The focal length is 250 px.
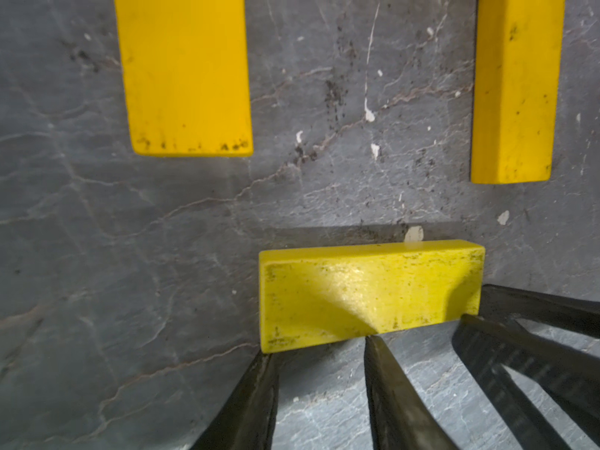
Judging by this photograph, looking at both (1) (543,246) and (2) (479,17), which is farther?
(1) (543,246)

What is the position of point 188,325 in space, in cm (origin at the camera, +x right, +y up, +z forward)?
(-3.7, -3.2, 9.1)

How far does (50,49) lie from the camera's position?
0.232 feet

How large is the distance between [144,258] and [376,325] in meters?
0.080

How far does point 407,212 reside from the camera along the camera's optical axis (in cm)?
10.1

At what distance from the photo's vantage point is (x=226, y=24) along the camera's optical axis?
6.5 centimetres

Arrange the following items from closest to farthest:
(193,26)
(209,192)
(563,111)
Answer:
(193,26), (209,192), (563,111)

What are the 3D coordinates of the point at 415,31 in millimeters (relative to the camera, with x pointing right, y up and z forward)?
(44, 69, 90)

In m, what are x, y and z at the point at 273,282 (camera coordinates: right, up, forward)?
(-0.008, -0.016, 0.079)

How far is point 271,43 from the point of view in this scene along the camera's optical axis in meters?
0.081

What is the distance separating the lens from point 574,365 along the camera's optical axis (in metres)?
0.060

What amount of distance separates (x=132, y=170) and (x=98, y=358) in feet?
0.186

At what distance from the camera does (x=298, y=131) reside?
8.7 cm

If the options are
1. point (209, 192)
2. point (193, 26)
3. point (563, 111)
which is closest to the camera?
point (193, 26)

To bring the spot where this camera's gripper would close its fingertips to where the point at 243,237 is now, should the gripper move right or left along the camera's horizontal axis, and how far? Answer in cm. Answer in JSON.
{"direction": "left", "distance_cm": 2.8}

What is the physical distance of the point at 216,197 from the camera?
0.085 m

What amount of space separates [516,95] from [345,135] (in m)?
0.067

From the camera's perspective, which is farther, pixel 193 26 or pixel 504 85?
pixel 504 85

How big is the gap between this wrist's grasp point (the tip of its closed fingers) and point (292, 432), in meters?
0.036

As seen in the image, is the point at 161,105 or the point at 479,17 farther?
the point at 479,17

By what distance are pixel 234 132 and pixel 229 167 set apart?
0.017 meters

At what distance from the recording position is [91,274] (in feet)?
0.270

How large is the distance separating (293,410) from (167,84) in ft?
0.377

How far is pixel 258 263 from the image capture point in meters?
0.092

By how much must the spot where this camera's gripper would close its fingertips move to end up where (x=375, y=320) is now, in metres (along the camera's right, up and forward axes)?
(0.019, 0.015, -0.008)

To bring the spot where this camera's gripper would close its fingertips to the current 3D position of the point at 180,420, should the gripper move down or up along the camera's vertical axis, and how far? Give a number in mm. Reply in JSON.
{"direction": "down", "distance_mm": 18}

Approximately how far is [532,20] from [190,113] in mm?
123
